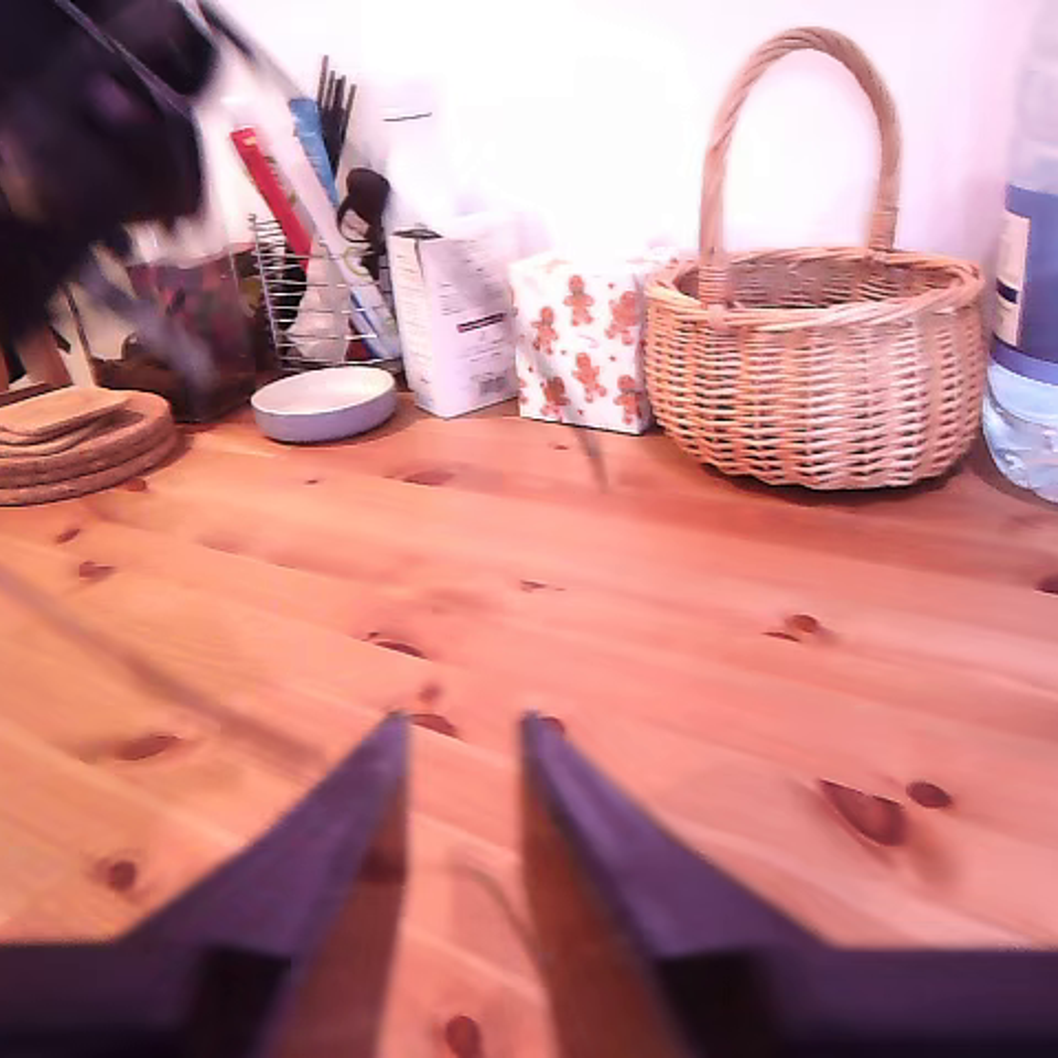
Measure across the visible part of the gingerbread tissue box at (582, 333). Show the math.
True size ≈ 12.7 cm
Edge pixels: (569, 421), (593, 260)
Apparent size = sqrt((593 - 569)^2 + (421 - 260)^2) = 163 px
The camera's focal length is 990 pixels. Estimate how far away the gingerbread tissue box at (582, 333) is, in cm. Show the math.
Distance from the camera = focal length * true size / apparent size = 990 * 12.7 / 163 = 77.1 cm
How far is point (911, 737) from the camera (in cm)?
41.5
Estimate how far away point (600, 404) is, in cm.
76.7
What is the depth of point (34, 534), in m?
0.73
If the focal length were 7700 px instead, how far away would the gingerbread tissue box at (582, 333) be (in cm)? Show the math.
Distance from the camera = focal length * true size / apparent size = 7700 * 12.7 / 163 = 599.9 cm
